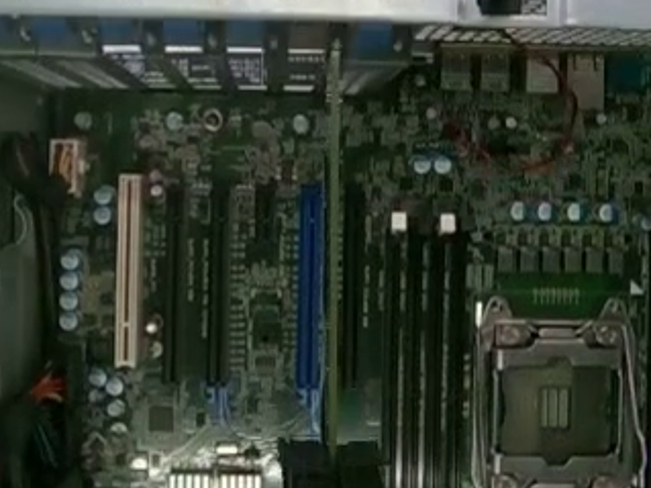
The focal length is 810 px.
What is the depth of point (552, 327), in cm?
37.0
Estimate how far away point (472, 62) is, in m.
0.36
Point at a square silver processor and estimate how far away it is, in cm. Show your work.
Location: (560, 403)
Edges: (478, 407), (635, 407)
Apparent size = 635 - 478 = 157 px
True size: about 7.4 cm
Distance = focal length * true size / apparent size = 810 * 7.4 / 157 = 38.2 cm
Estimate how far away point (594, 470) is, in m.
0.37
